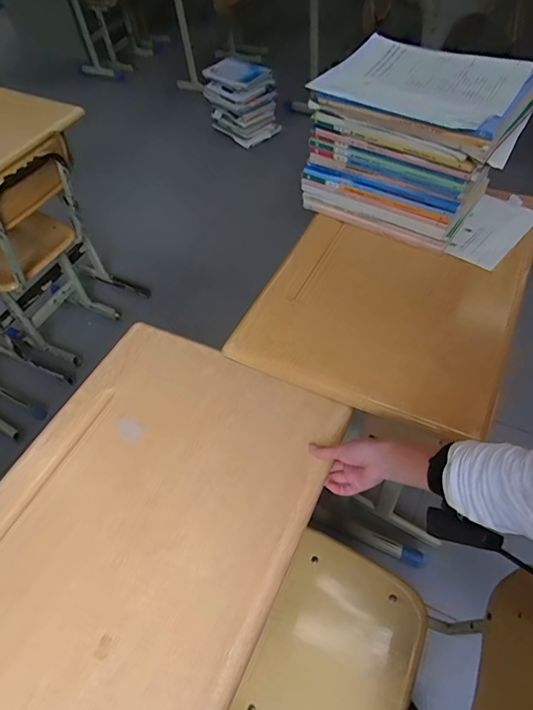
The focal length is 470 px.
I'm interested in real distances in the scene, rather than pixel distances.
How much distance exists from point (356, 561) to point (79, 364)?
49.11 inches

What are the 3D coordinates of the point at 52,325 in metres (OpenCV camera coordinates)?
(-0.793, -0.109, 1.739)

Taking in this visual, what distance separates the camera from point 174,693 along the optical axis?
48.9 cm

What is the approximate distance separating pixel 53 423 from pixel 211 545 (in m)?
0.320

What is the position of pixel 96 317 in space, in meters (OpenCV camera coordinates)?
(-0.663, -0.144, 1.824)

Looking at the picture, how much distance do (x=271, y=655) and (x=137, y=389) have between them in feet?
1.637

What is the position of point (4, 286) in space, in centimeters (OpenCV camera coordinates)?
(-79.3, -20.7, 142.4)

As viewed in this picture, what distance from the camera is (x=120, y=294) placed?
1919 millimetres

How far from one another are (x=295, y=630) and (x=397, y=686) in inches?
7.09

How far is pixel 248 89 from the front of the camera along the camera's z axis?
222.9 cm

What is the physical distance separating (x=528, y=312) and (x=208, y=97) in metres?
2.266

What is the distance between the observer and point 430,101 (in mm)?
675

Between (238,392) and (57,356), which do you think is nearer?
(238,392)

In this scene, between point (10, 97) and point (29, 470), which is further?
point (10, 97)

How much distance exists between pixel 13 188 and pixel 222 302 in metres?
0.893

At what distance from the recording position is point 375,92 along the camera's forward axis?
0.733 m

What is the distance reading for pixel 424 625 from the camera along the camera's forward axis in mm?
792

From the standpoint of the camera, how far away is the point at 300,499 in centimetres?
60.9

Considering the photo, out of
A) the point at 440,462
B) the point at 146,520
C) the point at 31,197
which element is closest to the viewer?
the point at 440,462

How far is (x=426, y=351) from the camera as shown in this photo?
73.3 cm

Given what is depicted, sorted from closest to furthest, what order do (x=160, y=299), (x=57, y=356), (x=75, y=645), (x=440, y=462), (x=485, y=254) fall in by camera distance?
(x=440, y=462) < (x=75, y=645) < (x=485, y=254) < (x=57, y=356) < (x=160, y=299)

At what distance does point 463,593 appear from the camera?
43.83 inches

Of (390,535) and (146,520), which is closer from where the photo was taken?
(146,520)
